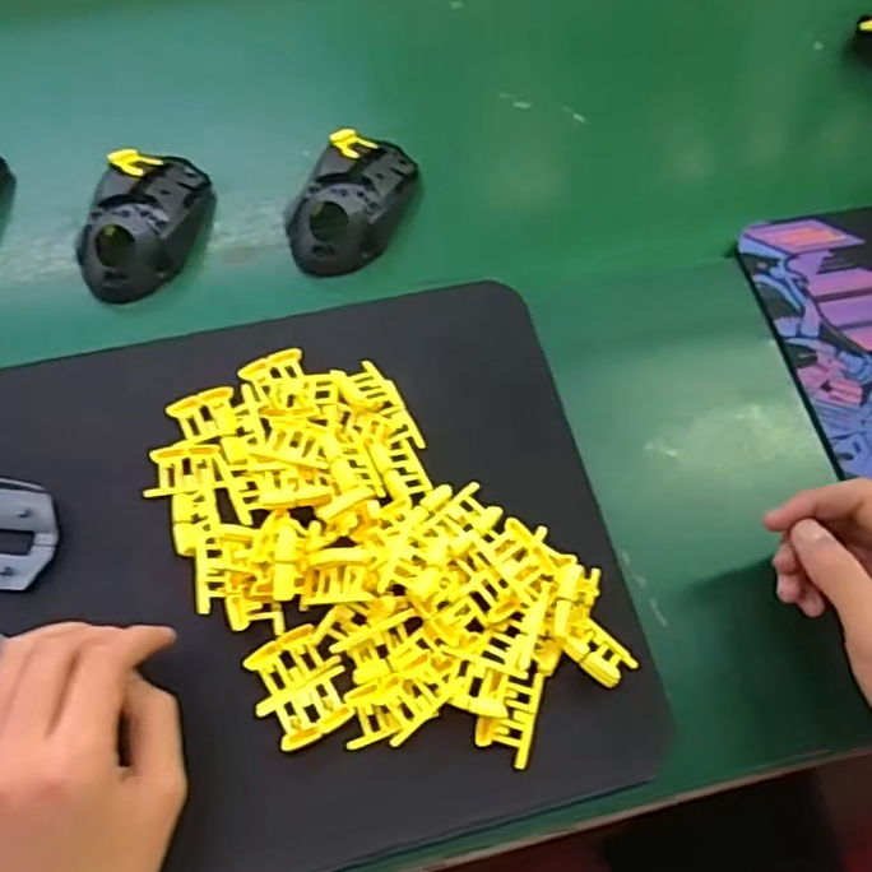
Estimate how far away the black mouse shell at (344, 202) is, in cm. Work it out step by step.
Opposite edges: (387, 141), (310, 275)
Actual span ~ 10.2 cm
Span in pixels = sqrt((387 - 310)**2 + (275 - 141)**2) = 155 px
Focal length ~ 760 px
Depth = focal length * actual span / span in pixels = 760 * 10.2 / 155 = 50.0 cm
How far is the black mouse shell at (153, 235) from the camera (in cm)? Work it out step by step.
Opposite edges: (169, 156), (116, 304)
Actual span ~ 10.3 cm
Span in pixels = sqrt((169 - 116)**2 + (304 - 156)**2) = 157 px
Depth = focal length * actual span / span in pixels = 760 * 10.3 / 157 = 49.9 cm
